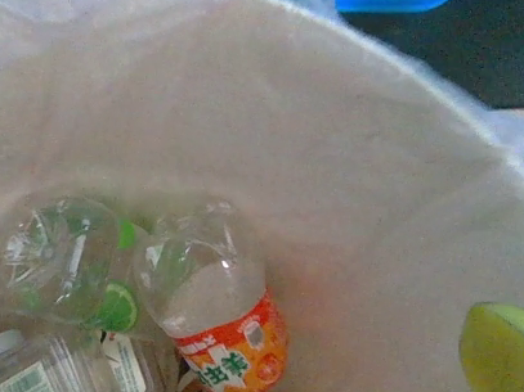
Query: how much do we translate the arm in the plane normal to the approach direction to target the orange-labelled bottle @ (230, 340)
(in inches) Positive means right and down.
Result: (0.3, 4.5)
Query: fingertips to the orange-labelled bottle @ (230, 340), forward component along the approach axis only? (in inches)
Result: 3.8
